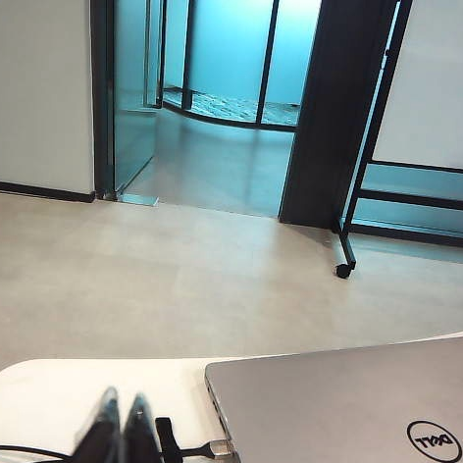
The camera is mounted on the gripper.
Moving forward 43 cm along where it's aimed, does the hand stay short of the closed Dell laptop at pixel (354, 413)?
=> no
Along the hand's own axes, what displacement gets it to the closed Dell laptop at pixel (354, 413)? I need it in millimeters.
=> right by 167 mm, then down by 238 mm, then forward by 198 mm
